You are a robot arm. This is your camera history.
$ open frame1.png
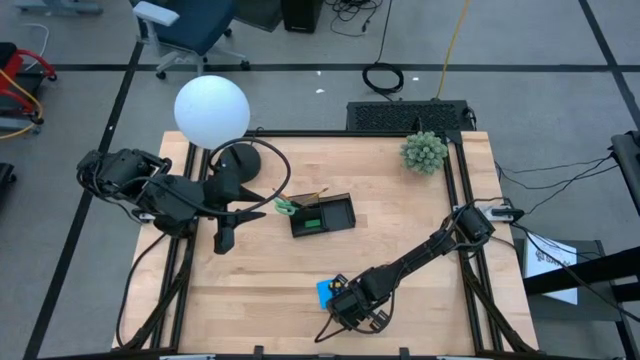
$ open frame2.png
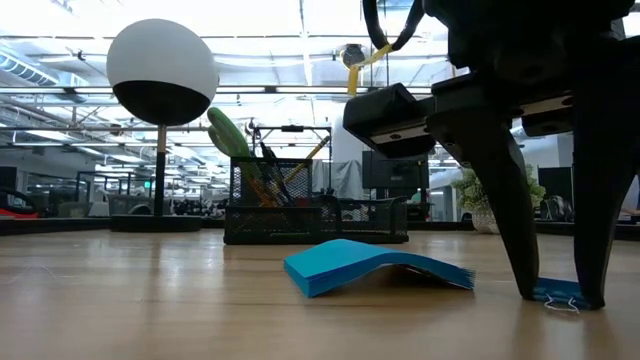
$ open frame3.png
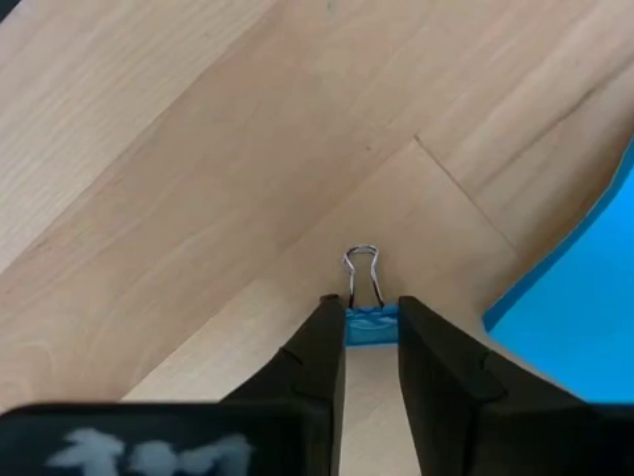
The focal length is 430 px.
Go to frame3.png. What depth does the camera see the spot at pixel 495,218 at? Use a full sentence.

The estimated depth of the spot at pixel 495,218 from the camera is 4.1 inches.

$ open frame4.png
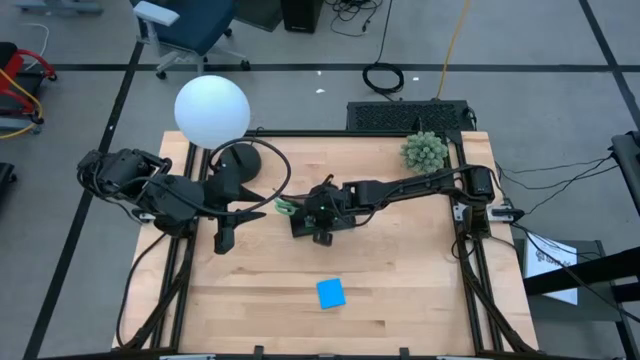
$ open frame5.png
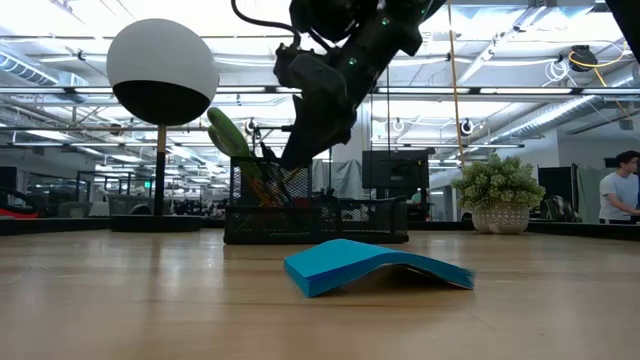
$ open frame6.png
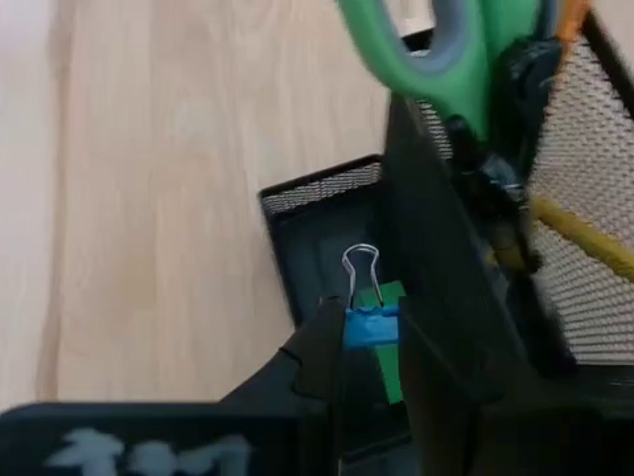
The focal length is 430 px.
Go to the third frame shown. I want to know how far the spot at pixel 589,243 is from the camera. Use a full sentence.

The spot at pixel 589,243 sits 3.6 inches from the camera.

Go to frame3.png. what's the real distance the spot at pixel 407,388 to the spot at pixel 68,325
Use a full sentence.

A string stretched from the spot at pixel 407,388 to the spot at pixel 68,325 would measure 3.6 inches.

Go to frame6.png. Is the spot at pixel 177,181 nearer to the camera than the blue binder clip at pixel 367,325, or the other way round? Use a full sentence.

Out of the blue binder clip at pixel 367,325 and the spot at pixel 177,181, closest to the camera is the blue binder clip at pixel 367,325.

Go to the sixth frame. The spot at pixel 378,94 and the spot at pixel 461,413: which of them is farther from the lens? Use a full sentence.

Between the spot at pixel 378,94 and the spot at pixel 461,413, the object deeper in the scene is the spot at pixel 378,94.

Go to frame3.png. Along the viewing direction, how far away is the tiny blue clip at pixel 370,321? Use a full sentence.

The tiny blue clip at pixel 370,321 has a depth from the camera of 4.2 inches.

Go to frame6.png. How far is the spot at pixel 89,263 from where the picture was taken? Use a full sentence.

The range from the camera to the spot at pixel 89,263 is 8.3 inches.

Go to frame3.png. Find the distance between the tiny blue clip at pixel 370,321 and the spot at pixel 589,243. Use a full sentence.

The tiny blue clip at pixel 370,321 and the spot at pixel 589,243 sit about 2.1 inches from each other.

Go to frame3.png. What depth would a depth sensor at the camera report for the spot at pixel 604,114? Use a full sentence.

The z-distance from the camera to the spot at pixel 604,114 is 3.9 inches.

